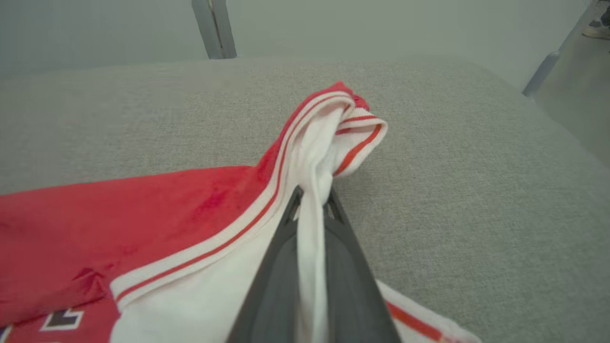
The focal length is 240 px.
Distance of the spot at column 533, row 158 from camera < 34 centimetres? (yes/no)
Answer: Yes.
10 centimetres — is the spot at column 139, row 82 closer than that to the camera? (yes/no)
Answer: No.
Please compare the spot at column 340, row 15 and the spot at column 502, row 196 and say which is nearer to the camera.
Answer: The spot at column 502, row 196.
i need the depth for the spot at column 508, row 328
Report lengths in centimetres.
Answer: 11.9 centimetres.
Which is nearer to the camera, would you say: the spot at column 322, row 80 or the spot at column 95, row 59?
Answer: The spot at column 322, row 80.
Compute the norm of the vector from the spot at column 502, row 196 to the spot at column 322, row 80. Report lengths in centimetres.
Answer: 20.6 centimetres.
